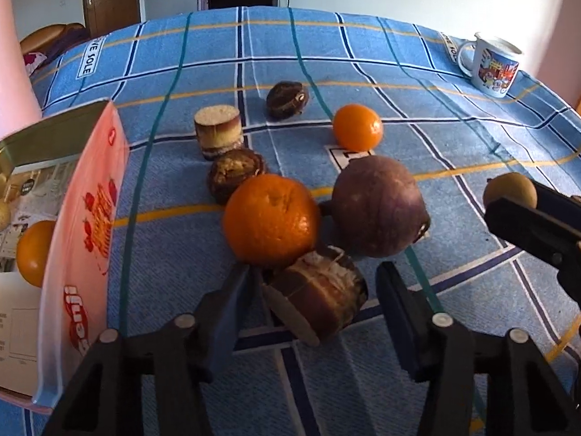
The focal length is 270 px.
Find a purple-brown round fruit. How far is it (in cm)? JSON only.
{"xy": [378, 210], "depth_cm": 11.2}
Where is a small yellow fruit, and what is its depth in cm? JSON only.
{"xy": [514, 186], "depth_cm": 9.7}
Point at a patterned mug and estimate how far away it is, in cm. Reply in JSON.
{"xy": [491, 71], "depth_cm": 35.1}
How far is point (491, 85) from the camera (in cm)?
37.0
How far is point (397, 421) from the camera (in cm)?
8.2
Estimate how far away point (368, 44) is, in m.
0.368
